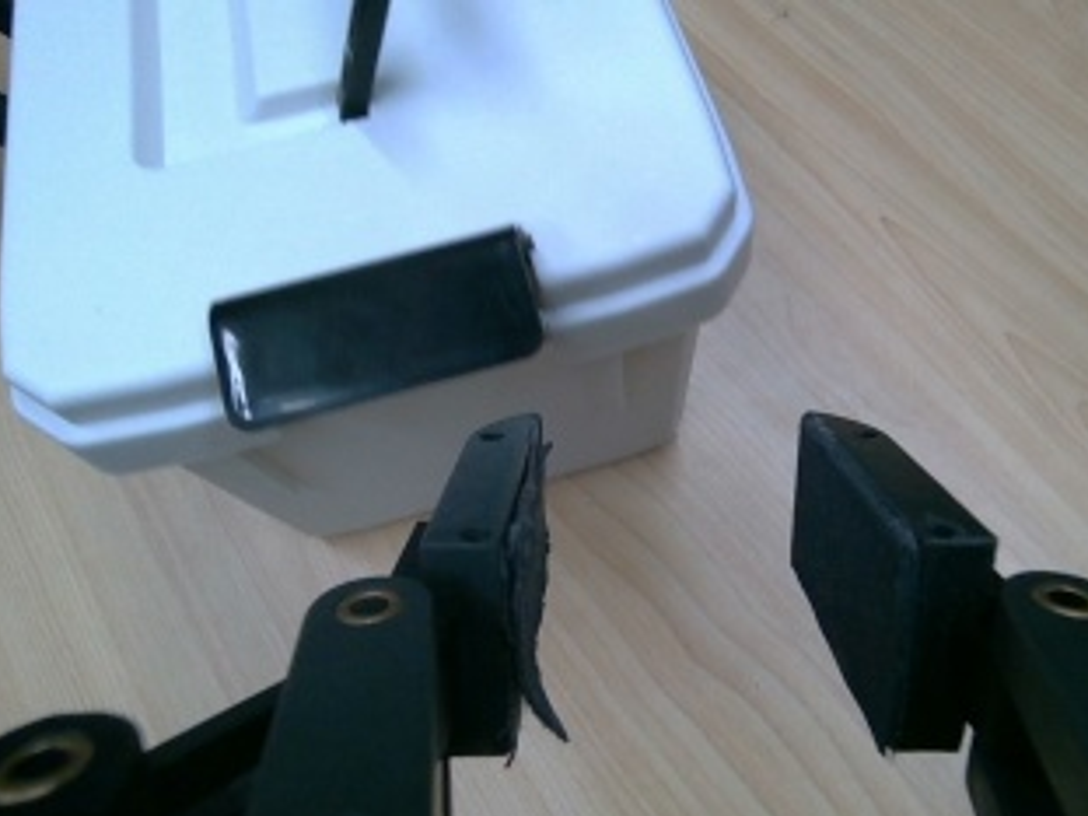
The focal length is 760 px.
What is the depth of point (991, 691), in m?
0.072
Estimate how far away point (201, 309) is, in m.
0.169
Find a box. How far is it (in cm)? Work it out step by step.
Position in the image: (204, 194)
Edge pixels: (1, 267), (743, 267)
Span in the image = 743 − 1 = 742 px
Real span ≈ 17.5 cm
Depth = focal length × real span ÷ span in the image = 760 × 17.5 ÷ 742 = 17.9 cm
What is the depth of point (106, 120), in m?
0.193
